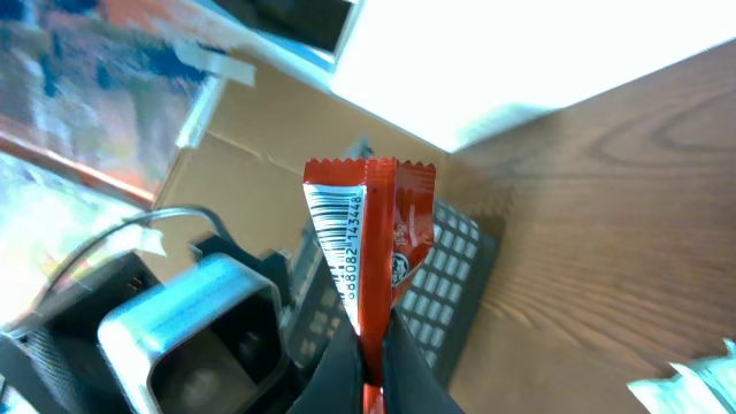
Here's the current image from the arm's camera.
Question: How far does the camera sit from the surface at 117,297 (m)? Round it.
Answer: 0.16 meters.

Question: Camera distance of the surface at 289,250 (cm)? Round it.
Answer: 96 centimeters.

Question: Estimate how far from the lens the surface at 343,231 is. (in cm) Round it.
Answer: 9 centimeters.

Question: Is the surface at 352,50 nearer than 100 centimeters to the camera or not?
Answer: Yes.

